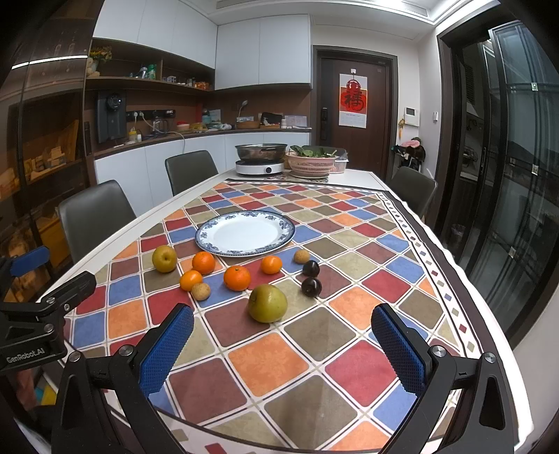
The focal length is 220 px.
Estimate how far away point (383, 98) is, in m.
1.924
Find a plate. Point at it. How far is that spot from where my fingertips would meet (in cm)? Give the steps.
Where the fingertips would meet: at (284, 300), depth ≈ 12.9 cm
Plate: at (249, 232), depth ≈ 47.7 cm
Ahead = object depth - fingertip depth = 47.7 - 12.9 = 34.8 cm
Right of the fingertips ≈ -7.6 cm
Down from the fingertips ≈ -5.5 cm
Straight-line distance = sqrt(ahead^2 + right^2 + down^2) = sqrt(34.8^2 + (-7.6)^2 + (-5.5)^2) = 36.0 cm
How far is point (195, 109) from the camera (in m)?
1.992
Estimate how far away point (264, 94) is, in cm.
198.7
